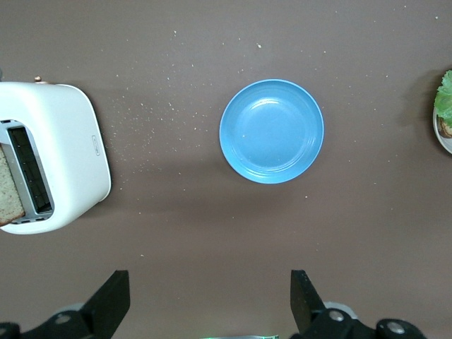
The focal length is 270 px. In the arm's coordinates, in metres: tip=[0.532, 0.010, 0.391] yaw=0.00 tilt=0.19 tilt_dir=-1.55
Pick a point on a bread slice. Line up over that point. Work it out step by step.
Bread slice: pixel (11, 210)
Spot straight below the gripper: (221, 151)
Gap right in the picture ≈ -0.295 m
Gap up in the picture ≈ -0.046 m
Picture right, in the arm's axes = (cos(yaw), sin(yaw)) = (cos(0.00), sin(0.00)) = (1.000, 0.000)
Picture up, in the arm's axes = (-sin(yaw), cos(yaw)) = (0.000, 1.000)
Move = gap right × picture right + gap up × picture up = -0.295 × (1.000, 0.000) + (-0.046) × (0.000, 1.000) = (-0.295, -0.046) m
Target = tip + move = (0.532, 0.010) + (-0.295, -0.046) = (0.237, -0.036) m
Length of the move = √((-0.295)² + (-0.046)²) = 0.299 m
Lined up already (within 0.02 m)? 0.299 ≥ 0.02, so no
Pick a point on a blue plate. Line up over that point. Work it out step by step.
Blue plate: pixel (272, 121)
Spot straight below the gripper: (221, 151)
Gap right in the picture ≈ 0.098 m
Gap up in the picture ≈ 0.052 m
Picture right, in the arm's axes = (cos(yaw), sin(yaw)) = (cos(0.00), sin(0.00)) = (1.000, 0.000)
Picture up, in the arm's axes = (-sin(yaw), cos(yaw)) = (0.000, 1.000)
Move = gap right × picture right + gap up × picture up = 0.098 × (1.000, 0.000) + 0.052 × (0.000, 1.000) = (0.098, 0.052) m
Target = tip + move = (0.532, 0.010) + (0.098, 0.052) = (0.630, 0.062) m
Length of the move = √(0.098² + 0.052²) = 0.111 m
Lined up already (within 0.02 m)? 0.111 ≥ 0.02, so no
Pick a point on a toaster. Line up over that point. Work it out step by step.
Toaster: pixel (51, 139)
Spot straight below the gripper: (221, 151)
Gap right in the picture ≈ -0.237 m
Gap up in the picture ≈ 0.049 m
Picture right, in the arm's axes = (cos(yaw), sin(yaw)) = (cos(0.00), sin(0.00)) = (1.000, 0.000)
Picture up, in the arm's axes = (-sin(yaw), cos(yaw)) = (0.000, 1.000)
Move = gap right × picture right + gap up × picture up = -0.237 × (1.000, 0.000) + 0.049 × (0.000, 1.000) = (-0.237, 0.049) m
Target = tip + move = (0.532, 0.010) + (-0.237, 0.049) = (0.295, 0.059) m
Length of the move = √((-0.237)² + 0.049²) = 0.242 m
Lined up already (within 0.02 m)? 0.242 ≥ 0.02, so no
